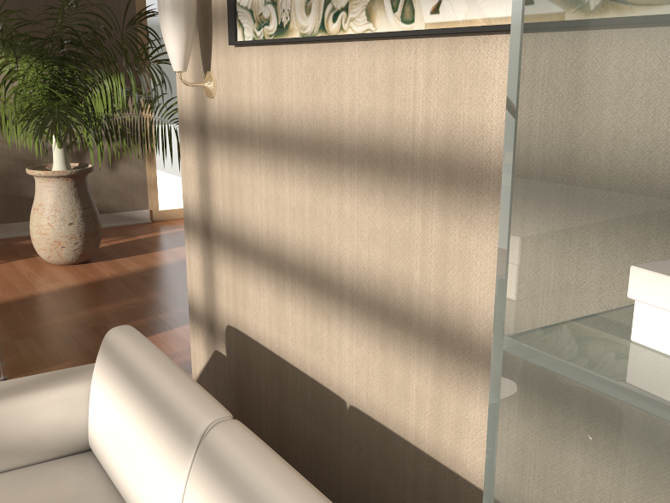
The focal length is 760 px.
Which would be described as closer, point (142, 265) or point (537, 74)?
point (537, 74)

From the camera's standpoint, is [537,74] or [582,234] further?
[582,234]

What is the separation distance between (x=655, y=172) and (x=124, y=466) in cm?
164

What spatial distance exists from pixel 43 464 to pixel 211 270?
80 centimetres

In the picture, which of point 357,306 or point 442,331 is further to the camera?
point 357,306

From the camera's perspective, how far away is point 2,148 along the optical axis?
654 centimetres

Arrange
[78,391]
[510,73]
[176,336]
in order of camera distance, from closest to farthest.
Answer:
[510,73] < [78,391] < [176,336]

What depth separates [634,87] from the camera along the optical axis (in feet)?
1.60

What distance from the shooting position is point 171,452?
164 cm

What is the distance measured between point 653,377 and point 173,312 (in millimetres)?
4400

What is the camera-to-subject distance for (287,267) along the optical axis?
2.07 meters

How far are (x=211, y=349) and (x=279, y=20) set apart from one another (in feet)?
3.97

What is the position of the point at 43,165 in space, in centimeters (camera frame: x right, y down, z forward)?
(-222, -66, 582)

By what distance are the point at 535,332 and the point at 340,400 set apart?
1.48m

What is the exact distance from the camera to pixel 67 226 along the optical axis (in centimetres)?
556

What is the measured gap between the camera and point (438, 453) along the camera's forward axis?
1.59 meters

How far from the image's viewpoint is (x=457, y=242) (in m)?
1.46

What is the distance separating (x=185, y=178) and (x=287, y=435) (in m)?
0.98

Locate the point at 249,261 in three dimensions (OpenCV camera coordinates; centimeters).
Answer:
(-26, 3, 227)

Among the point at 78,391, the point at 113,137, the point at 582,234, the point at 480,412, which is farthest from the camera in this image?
the point at 113,137

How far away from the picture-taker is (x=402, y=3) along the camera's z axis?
58.6 inches

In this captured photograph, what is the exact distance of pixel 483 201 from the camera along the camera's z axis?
4.53 ft

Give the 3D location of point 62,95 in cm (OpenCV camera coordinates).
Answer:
(-194, -111, 545)
